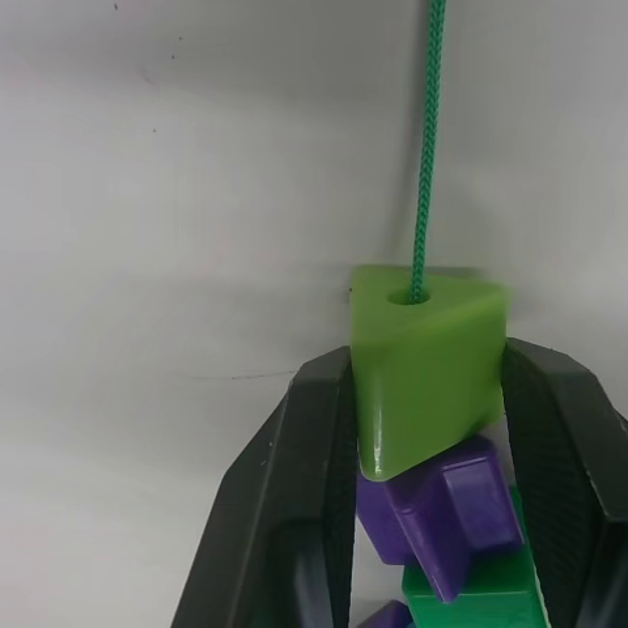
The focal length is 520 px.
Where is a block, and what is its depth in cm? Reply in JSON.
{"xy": [425, 359], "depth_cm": 8.6}
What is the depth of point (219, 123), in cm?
9.7
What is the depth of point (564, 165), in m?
0.094
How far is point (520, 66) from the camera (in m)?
0.087
